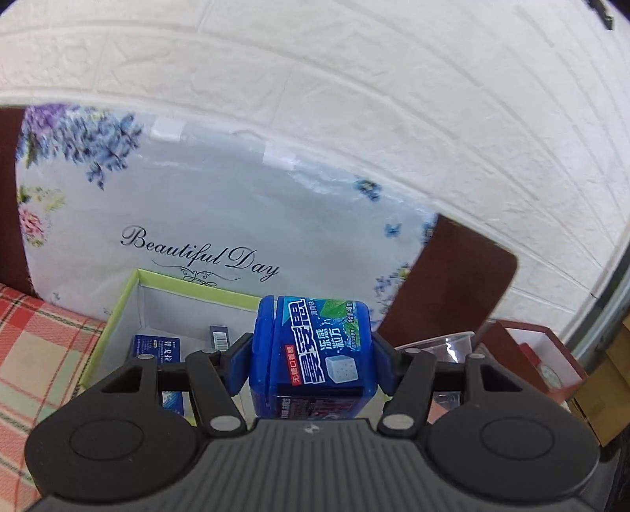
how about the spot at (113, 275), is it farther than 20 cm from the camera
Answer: yep
